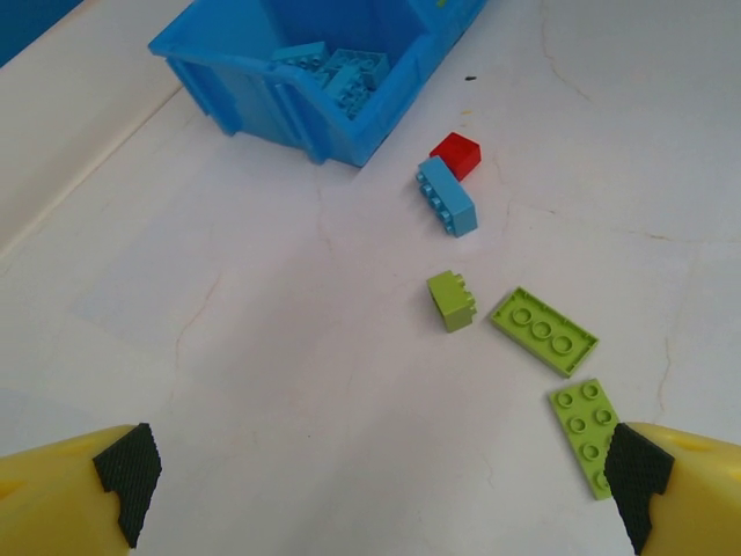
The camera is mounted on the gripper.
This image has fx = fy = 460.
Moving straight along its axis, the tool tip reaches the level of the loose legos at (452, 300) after 20.5 centimeters.
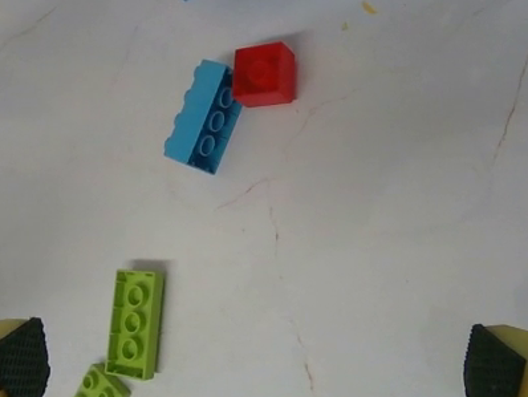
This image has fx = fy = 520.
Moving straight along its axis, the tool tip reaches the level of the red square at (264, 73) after 22.5 centimeters.
